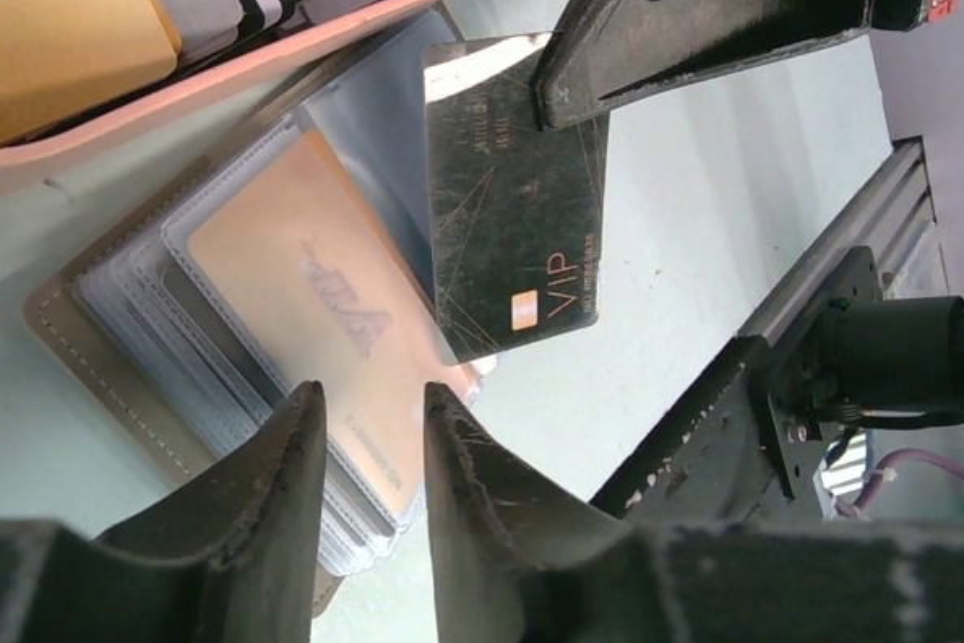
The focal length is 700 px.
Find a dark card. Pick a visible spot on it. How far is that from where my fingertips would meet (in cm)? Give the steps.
Where the fingertips would meet: pixel (372, 399), depth ≈ 14.9 cm
Dark card: pixel (516, 176), depth ≈ 18.7 cm
Ahead = object depth − fingertip depth = 18.7 − 14.9 = 3.8 cm
Right of the fingertips ≈ 3.8 cm
Down from the fingertips ≈ -5.5 cm
Distance = √(ahead² + right² + down²) = √(3.8² + 3.8² + (-5.5)²) = 7.7 cm
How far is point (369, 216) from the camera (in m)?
0.182
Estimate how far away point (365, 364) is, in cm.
17.1
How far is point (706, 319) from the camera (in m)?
0.330
